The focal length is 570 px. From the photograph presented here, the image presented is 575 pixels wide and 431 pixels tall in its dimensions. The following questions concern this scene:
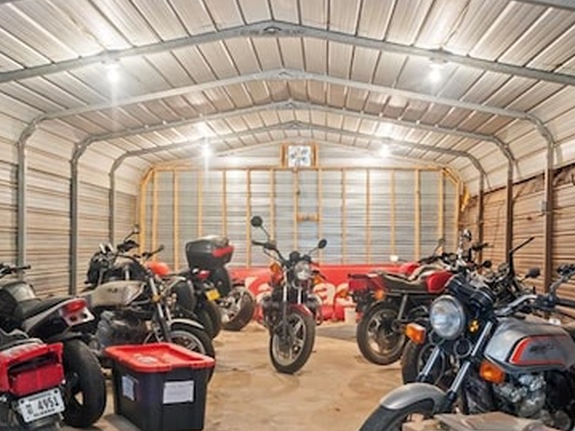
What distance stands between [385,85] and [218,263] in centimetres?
279

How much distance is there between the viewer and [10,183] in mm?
6052

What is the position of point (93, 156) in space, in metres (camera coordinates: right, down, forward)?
(-2.71, -0.83, 8.18)

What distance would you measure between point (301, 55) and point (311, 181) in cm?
452

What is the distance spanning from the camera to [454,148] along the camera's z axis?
8.93m

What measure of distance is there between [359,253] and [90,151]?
4.73 meters

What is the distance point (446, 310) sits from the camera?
2642mm

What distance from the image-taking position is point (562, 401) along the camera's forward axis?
284cm

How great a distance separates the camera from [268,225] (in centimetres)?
1015

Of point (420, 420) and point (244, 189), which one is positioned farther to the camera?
point (244, 189)

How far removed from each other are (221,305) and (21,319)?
14.1 feet

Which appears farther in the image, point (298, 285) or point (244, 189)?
point (244, 189)

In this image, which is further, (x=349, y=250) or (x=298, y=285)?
(x=349, y=250)

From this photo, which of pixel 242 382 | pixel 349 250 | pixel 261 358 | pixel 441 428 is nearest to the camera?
pixel 441 428

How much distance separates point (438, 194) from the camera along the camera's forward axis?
33.3ft

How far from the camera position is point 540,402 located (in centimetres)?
261

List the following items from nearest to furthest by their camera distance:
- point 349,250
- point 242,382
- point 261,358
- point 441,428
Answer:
point 441,428
point 242,382
point 261,358
point 349,250

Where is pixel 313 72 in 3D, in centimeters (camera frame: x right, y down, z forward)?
(28, -155, 630)

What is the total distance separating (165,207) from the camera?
33.9ft

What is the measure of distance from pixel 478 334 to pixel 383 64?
3.68m

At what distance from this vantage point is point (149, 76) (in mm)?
5884

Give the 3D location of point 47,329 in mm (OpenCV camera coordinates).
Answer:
(-1494, 710, 3608)

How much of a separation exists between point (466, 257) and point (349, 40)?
7.98 feet
